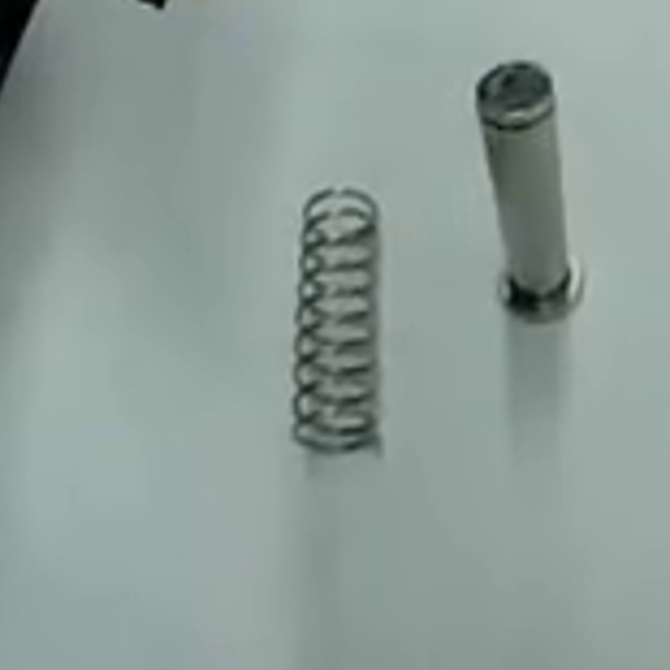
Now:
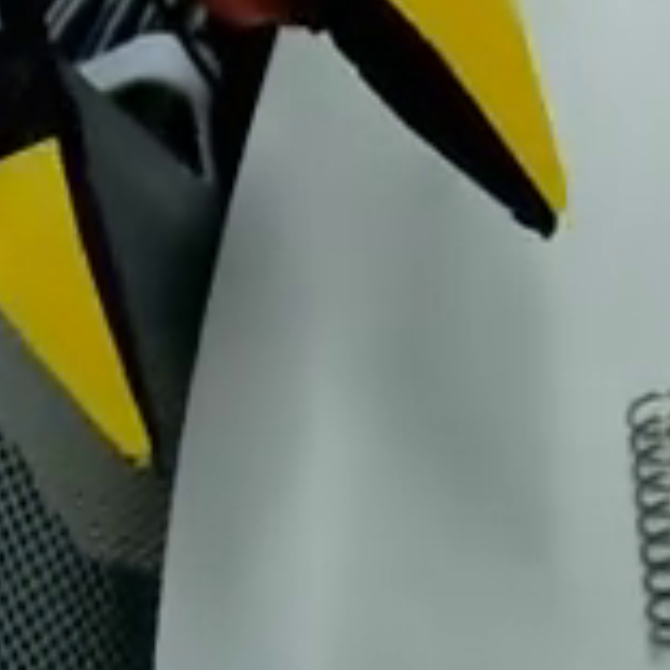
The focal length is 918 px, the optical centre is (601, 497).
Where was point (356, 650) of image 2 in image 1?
[54, 467]
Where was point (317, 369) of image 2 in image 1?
[58, 204]
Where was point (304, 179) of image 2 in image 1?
[81, 31]
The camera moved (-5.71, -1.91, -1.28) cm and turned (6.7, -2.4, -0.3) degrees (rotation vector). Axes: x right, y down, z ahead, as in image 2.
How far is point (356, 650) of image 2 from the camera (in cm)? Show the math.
In image 1: (54, 467)
Lens distortion: too large to triangulate
Depth ~ 18.6 cm
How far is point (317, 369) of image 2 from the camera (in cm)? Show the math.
In image 1: (58, 204)
Lens distortion: too large to triangulate
Depth ~ 21.7 cm
